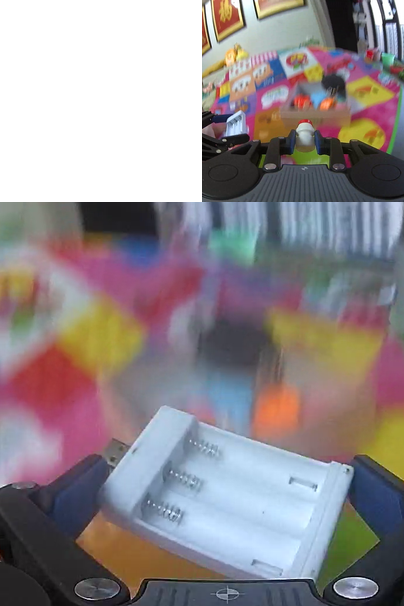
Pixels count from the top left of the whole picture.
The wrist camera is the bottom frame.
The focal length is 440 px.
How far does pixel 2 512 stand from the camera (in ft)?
0.278

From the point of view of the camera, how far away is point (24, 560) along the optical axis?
75 mm

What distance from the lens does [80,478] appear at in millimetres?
126

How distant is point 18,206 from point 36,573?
1.489m

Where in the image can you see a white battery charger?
(225, 502)

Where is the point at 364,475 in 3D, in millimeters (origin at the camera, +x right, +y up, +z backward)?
(52, -24, -133)

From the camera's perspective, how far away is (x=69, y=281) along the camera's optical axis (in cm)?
66.1

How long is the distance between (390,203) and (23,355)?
7.879ft

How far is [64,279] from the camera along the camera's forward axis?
659mm

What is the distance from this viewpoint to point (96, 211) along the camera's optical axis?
1.390 meters

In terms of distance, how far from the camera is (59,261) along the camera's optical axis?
683mm

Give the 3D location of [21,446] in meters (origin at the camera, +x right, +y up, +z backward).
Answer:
(-0.200, -0.051, -0.458)

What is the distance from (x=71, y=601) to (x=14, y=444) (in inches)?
17.40

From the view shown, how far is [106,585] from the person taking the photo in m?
0.066
